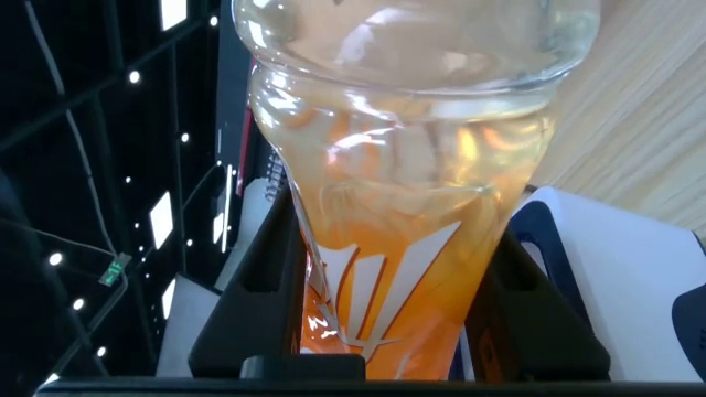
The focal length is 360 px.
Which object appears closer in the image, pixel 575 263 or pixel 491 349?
pixel 491 349

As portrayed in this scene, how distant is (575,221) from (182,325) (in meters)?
0.821

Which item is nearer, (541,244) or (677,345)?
(677,345)

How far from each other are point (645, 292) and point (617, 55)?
192 millimetres

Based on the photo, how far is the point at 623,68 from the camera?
0.224 meters

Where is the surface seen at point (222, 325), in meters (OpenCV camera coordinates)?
(-0.025, 0.025, 0.070)

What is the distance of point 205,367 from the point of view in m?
0.063

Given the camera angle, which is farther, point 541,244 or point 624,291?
point 541,244

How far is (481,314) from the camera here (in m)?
0.083

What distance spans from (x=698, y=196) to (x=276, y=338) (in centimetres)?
18.4

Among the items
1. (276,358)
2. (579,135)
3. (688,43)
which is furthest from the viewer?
(579,135)

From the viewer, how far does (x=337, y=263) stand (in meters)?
0.082

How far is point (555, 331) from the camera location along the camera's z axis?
0.069 metres

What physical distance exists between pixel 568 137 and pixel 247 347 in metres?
0.270

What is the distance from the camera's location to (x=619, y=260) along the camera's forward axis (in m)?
0.119

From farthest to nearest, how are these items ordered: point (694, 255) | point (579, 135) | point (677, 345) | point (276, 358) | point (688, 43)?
point (579, 135)
point (688, 43)
point (694, 255)
point (677, 345)
point (276, 358)

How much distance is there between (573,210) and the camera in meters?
0.131

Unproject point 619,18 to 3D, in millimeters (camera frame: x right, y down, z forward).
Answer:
(187, -124, 247)

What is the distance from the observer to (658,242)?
0.132 metres

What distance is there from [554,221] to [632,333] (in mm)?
44

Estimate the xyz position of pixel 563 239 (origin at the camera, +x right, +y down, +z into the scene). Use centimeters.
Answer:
(7.5, 1.5, 12.5)

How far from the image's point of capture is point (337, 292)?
8.5 cm

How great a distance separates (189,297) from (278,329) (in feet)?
2.520
